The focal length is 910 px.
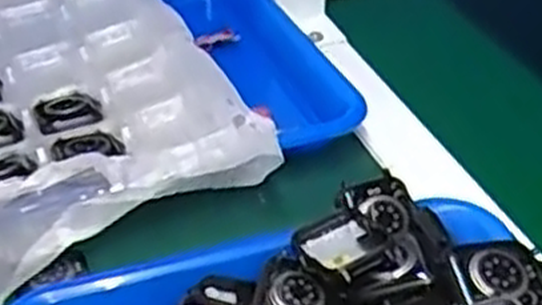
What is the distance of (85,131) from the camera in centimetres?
50.6

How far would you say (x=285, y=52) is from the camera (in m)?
0.718

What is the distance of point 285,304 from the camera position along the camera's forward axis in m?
0.403

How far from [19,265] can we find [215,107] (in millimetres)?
134

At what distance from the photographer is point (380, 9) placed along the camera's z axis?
74.8cm

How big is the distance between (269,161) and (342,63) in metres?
0.190

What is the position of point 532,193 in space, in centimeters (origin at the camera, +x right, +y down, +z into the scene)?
(27.0, 4.3, 98.6)

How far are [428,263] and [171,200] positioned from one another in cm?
14.5

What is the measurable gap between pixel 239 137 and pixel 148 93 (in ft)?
0.286

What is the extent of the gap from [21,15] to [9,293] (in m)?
0.252

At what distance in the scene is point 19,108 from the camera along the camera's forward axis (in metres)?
0.541

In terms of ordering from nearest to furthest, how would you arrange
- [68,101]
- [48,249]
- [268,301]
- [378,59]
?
[268,301] → [48,249] → [68,101] → [378,59]

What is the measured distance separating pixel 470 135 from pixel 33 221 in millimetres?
569

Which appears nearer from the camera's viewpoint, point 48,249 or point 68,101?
point 48,249

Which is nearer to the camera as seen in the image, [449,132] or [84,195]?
[84,195]

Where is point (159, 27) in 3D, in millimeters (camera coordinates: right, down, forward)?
(-73, -82, 595)

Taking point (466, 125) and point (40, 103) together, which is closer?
point (40, 103)

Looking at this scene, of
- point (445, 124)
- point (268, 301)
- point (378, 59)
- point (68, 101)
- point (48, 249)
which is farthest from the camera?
point (445, 124)

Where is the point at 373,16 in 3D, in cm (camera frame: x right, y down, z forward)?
(8.2, -11.0, 75.2)

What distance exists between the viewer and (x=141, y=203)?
47.8cm

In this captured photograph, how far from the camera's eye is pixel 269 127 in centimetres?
49.1

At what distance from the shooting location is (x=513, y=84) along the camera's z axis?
0.885 metres

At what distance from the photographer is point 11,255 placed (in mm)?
448
